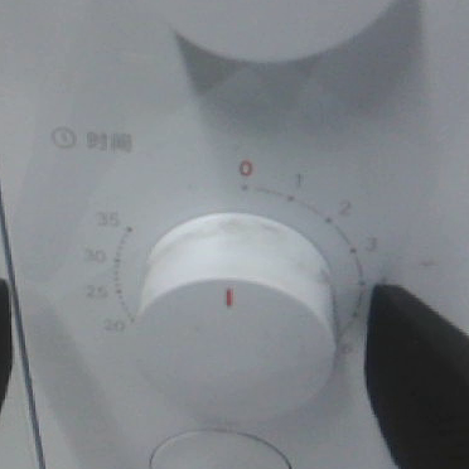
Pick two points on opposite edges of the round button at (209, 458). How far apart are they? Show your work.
Actual size ≈ 3.2 cm
Edge pixels: (151, 458), (285, 458)
Size in the image = 285 - 151 = 134 px
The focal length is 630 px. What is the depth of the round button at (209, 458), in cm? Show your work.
Depth = focal length × actual size / size in the image = 630 × 3.2 / 134 = 15.0 cm
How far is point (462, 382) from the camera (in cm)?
8.8
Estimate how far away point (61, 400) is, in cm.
14.3
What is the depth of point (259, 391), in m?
0.113
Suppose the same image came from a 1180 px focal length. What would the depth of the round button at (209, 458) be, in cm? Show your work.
Depth = focal length × actual size / size in the image = 1180 × 3.2 / 134 = 28.2 cm
